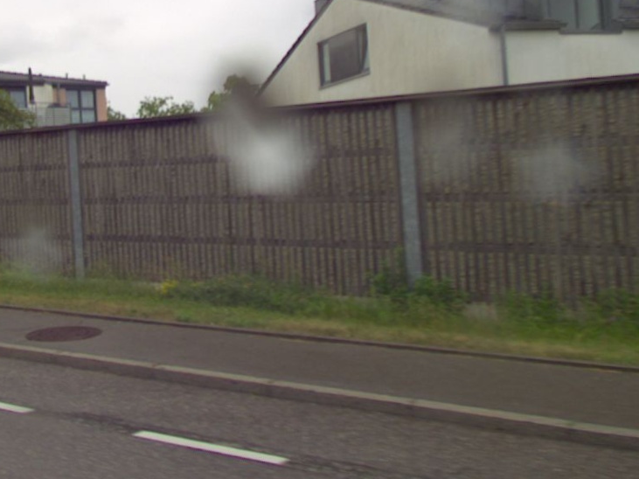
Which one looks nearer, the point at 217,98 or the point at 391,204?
the point at 391,204

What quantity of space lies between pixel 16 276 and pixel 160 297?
2.39 meters

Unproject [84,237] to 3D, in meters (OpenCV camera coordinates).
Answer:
(-3.33, -0.01, 12.11)

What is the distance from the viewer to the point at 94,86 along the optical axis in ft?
149

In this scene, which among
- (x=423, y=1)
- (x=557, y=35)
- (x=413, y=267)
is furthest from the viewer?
(x=423, y=1)

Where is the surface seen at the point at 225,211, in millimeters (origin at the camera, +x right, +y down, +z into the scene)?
(-1174, -343, 10944)

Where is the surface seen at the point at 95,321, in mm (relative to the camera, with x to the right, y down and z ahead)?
(-2459, 900, 9453)

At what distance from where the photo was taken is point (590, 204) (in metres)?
9.02

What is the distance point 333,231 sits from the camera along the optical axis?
10236mm

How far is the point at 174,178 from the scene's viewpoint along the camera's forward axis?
11.3 meters

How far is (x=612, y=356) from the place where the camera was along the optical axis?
7.48 metres

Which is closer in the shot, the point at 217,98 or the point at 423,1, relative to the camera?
the point at 423,1

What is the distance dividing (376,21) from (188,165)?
12204 millimetres

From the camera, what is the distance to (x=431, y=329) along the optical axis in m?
9.24

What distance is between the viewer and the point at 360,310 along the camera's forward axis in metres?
9.57

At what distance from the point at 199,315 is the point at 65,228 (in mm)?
3698

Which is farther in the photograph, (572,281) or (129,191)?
(129,191)

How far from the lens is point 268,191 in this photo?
35.1 ft

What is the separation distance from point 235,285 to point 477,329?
8.94ft

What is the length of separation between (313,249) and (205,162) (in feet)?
5.93

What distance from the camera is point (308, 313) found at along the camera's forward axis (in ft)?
31.9

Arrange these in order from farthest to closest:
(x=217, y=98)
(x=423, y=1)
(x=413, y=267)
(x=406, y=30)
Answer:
(x=217, y=98), (x=423, y=1), (x=406, y=30), (x=413, y=267)

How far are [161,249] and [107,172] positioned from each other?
1.39m
